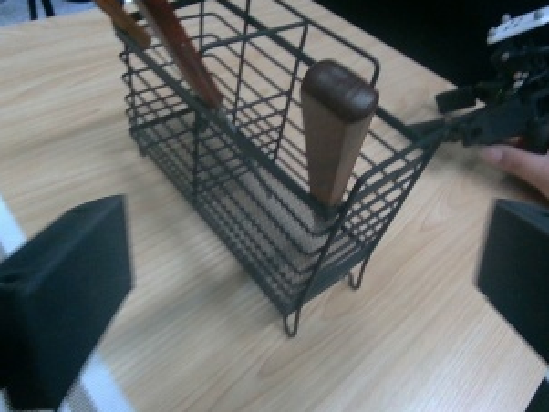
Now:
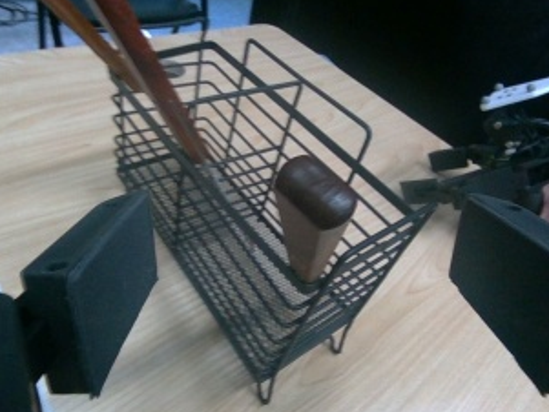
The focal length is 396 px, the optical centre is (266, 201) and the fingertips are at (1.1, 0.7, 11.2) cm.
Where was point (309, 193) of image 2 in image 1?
[335, 92]
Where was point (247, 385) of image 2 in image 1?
[273, 321]
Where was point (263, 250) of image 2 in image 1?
[285, 184]
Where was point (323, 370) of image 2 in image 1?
[344, 305]
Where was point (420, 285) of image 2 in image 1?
[432, 222]
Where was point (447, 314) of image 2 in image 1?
[460, 248]
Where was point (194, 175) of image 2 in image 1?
[211, 122]
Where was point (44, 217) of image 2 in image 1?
[65, 182]
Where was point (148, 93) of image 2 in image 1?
[162, 41]
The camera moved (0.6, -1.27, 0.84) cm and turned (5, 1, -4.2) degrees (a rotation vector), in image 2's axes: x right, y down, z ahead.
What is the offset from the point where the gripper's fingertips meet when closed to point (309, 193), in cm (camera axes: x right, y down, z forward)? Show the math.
In image 1: (335, 92)
Lens distortion: small
With the camera's turn undone = (335, 92) rotated by (-5, -1, 4.2) degrees = (333, 134)
Parallax in y = 134 - 193 = -59 px
Pixels from centre = 134 - 201 = -67 px
Depth = (focal length · move down - pixels from centre · move ahead) / parallax = (396 · (-1.27) - (-67) · 0.84) / (-59) = (-502.92 - (-56.28)) / (-59) = -446.64 / (-59) = 7.6 cm
Right of the camera = (x - centre x) · depth / focal length = (309 - 266) · 7.6 / 396 = 0.8 cm
Down from the camera = (y - centre y) · depth / focal length = (193 - 201) · 7.6 / 396 = -0.2 cm
Offset = (right, down, depth) - fingertips = (0.8, -0.2, 7.6) - (1.1, 0.7, 11.2) = (-0.3, -0.9, -3.6) cm
Between the fingers? no
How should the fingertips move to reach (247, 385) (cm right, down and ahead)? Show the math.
In image 1: (273, 321)
Lens distortion: small
With the camera's turn undone = (273, 321) rotated by (-5, -1, 4.2) degrees = (256, 360)
Parallax in y = 360 - 385 = -25 px
Pixels from centre = 360 - 201 = 159 px
Depth = (focal length · move down - pixels from centre · move ahead) / parallax = (396 · (-1.27) - 159 · 0.84) / (-25) = (-502.92 - 133.56) / (-25) = -636.48 / (-25) = 25.5 cm
Right of the camera = (x - centre x) · depth / focal length = (247 - 266) · 25.5 / 396 = -1.2 cm
Down from the camera = (y - centre y) · depth / focal length = (385 - 201) · 25.5 / 396 = 11.8 cm
Offset = (right, down, depth) - fingertips = (-1.2, 11.8, 25.5) - (1.1, 0.7, 11.2) = (-2.3, 11.1, 14.3) cm
Between the fingers? no
